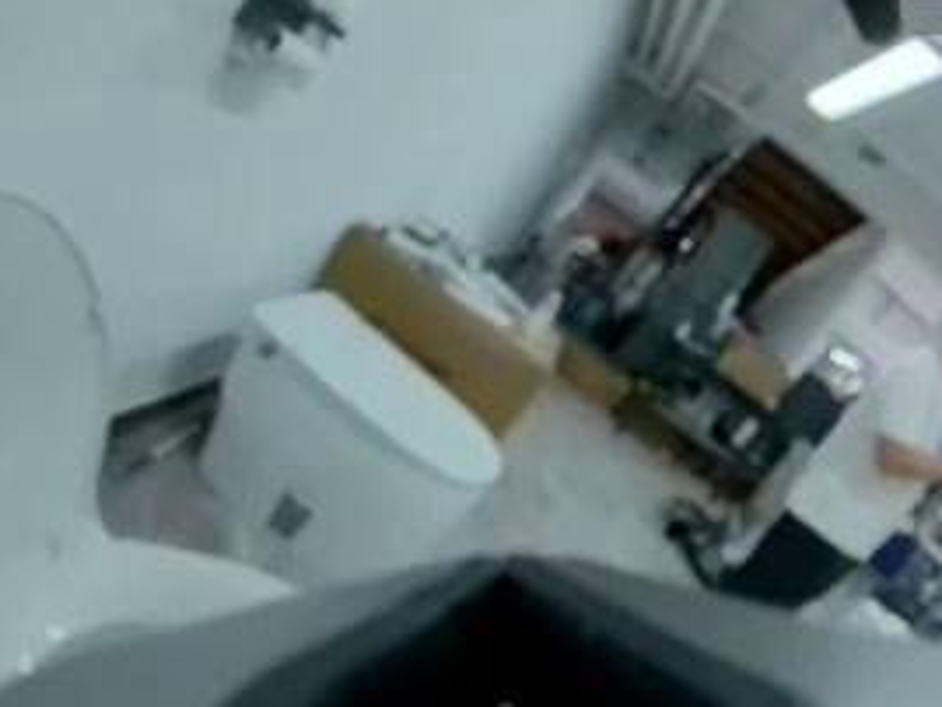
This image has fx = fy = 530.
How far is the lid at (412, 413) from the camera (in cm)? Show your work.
Real span ~ 64.9 cm
Endpoints: (279, 299), (491, 481)
Span in the image = sqrt((491 - 279)**2 + (481 - 299)**2) = 279 px
Distance = focal length * real span / span in the image = 530 * 64.9 / 279 = 123.3 cm
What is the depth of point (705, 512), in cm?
312.7
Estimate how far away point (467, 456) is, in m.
1.177
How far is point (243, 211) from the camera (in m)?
1.078
